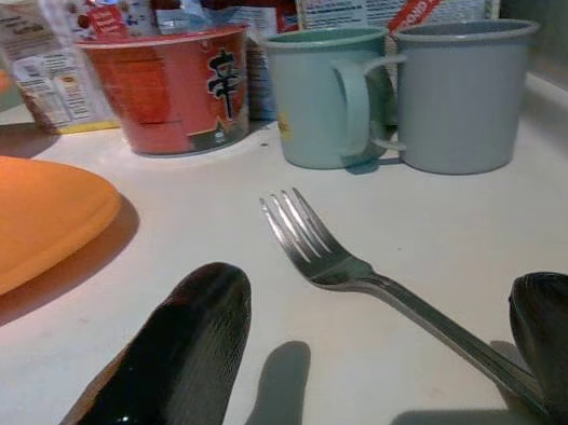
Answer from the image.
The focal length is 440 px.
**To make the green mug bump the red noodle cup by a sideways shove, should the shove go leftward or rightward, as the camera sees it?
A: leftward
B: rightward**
A

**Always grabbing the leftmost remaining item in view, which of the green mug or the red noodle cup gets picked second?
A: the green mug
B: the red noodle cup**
A

